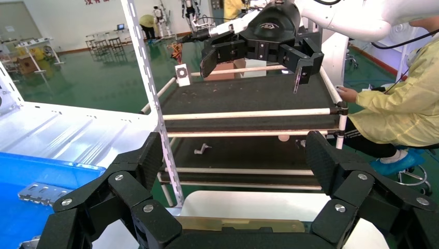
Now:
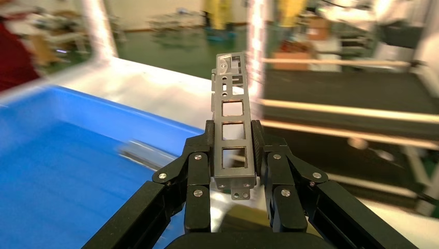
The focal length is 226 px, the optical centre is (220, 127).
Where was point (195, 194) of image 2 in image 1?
on the gripper
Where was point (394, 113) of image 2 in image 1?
[297, 110]
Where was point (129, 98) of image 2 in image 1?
[36, 141]
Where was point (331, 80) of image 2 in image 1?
[252, 86]
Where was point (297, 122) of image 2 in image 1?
[223, 129]
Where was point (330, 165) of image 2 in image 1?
[260, 161]
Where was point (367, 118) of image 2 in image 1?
[278, 117]
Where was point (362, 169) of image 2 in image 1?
[288, 160]
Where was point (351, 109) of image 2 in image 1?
[264, 111]
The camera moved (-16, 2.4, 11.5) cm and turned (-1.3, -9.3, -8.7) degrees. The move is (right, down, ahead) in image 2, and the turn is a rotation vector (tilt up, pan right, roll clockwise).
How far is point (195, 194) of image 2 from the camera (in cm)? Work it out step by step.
In image 1: it moves with the camera, so can't triangulate
Depth by eye ~ 9.4 cm
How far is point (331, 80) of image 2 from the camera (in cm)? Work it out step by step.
In image 1: (252, 86)
Lens distortion: small
With the camera's turn undone = (252, 86) rotated by (1.3, 9.3, 8.7) degrees = (297, 87)
Disparity in x = 297 - 331 = -34 px
Pixels from centre = 297 - 220 = 77 px
Depth = (focal length * move right - pixels from centre * move ahead) / disparity = (226 * (-16) - 77 * 11.5) / (-34) = (-3616 - 885.5) / (-34) = -4501.5 / (-34) = 132.4 cm
